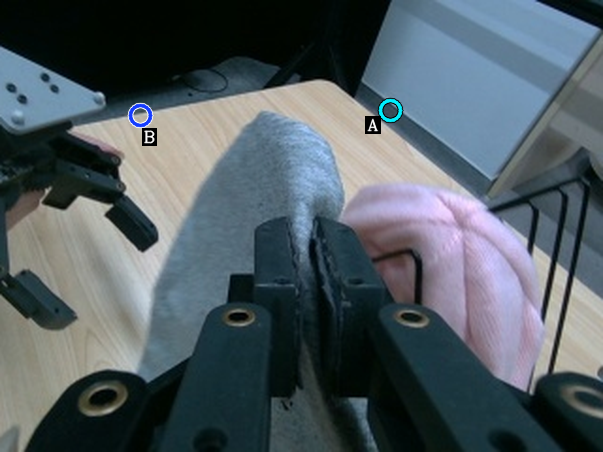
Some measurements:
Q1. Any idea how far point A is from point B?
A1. 140.9 cm

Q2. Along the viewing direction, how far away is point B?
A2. 52.2 cm

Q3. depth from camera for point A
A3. 175.7 cm

